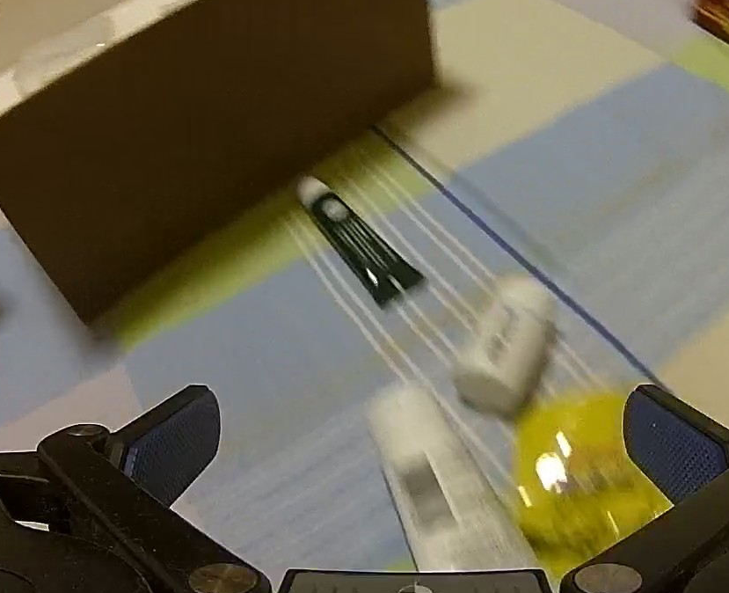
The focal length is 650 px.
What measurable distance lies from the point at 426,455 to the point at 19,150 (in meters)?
0.185

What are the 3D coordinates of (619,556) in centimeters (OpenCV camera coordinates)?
(2.6, 2.8, 6.1)

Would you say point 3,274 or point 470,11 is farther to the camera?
point 470,11

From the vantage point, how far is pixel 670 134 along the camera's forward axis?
0.993ft

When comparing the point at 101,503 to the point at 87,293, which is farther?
the point at 87,293

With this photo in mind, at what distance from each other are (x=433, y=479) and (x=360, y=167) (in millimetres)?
183

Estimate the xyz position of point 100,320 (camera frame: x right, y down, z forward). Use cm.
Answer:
(-12.5, 1.3, 29.3)

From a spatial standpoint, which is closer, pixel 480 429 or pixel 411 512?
pixel 411 512

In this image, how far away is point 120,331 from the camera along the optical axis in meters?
0.287

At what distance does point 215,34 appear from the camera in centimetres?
25.1

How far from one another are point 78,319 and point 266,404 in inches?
4.41

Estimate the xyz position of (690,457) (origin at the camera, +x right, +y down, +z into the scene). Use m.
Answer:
(0.053, 0.028, 0.097)

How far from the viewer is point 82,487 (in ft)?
0.250

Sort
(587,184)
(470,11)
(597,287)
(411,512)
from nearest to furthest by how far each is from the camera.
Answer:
(411,512) < (597,287) < (587,184) < (470,11)

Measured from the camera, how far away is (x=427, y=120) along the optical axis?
34.2 centimetres

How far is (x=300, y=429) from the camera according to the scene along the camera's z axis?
0.244 m

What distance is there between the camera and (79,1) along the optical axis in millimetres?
489

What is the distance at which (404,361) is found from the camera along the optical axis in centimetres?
25.5

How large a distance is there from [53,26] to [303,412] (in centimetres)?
43.8

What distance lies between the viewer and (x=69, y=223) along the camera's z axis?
25.8 centimetres

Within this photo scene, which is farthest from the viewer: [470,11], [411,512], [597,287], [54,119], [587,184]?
[470,11]

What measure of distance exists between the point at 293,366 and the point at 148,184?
0.334ft

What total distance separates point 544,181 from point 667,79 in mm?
112
